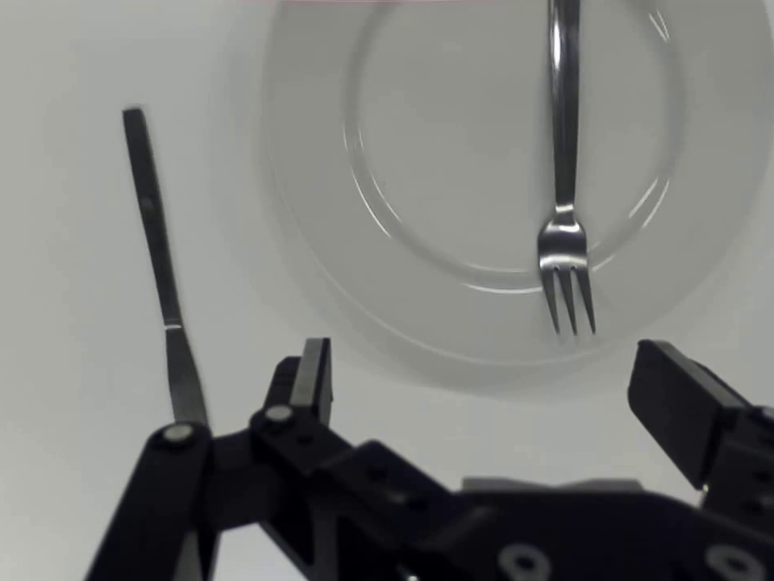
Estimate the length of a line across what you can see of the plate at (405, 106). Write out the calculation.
Actual span ≈ 26.5 cm
Edges: (275, 182), (759, 182)
Apparent span = 759 − 275 = 484 px
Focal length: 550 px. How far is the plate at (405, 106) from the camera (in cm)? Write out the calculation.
Distance = focal length × actual span / apparent span = 550 × 26.5 / 484 = 30.1 cm
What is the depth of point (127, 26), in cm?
28.3
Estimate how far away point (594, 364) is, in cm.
30.8
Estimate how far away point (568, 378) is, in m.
0.309
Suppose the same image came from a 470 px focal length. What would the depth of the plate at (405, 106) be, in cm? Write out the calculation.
Distance = focal length × actual span / apparent span = 470 × 26.5 / 484 = 25.7 cm
